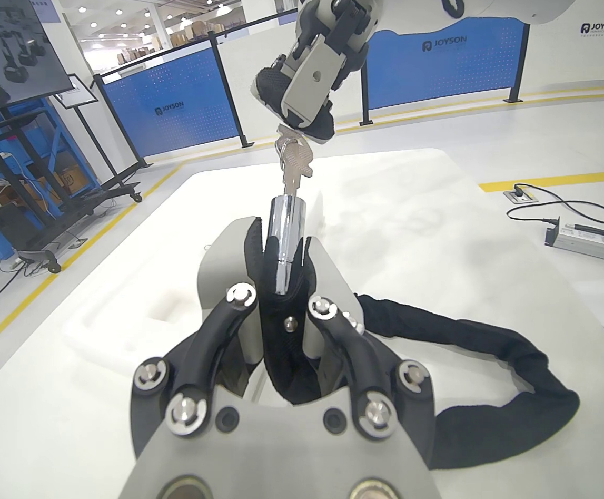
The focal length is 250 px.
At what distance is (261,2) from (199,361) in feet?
15.515

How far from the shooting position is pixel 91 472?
6.44 inches

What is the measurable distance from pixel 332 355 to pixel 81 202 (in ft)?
9.443

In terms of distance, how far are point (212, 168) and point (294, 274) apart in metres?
2.882

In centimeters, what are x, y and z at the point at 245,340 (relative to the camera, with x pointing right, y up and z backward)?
(-2.0, -3.2, -8.7)

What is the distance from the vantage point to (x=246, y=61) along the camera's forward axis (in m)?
2.547

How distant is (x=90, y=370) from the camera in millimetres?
231

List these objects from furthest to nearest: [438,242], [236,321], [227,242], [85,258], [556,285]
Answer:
[85,258] → [438,242] → [556,285] → [227,242] → [236,321]

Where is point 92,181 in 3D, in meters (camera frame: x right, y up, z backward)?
(-2.312, 0.751, -2.539)

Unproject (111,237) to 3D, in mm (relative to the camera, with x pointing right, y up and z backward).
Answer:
(-1468, 92, -1807)

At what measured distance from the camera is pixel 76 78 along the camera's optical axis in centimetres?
201.4

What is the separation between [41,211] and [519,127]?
12.978 ft

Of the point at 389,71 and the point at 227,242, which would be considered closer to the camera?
the point at 227,242

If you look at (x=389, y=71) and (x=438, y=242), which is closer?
(x=438, y=242)

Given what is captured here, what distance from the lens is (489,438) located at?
152mm

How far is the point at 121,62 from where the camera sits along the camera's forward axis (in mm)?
3042

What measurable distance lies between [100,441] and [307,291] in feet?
0.736

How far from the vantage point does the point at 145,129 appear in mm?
3042

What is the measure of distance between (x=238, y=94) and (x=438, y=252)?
3146 millimetres

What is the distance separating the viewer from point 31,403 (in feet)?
0.675

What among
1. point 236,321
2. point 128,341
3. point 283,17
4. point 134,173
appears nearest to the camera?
point 236,321

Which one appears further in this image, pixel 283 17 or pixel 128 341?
pixel 283 17

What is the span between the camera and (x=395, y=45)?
2375 mm
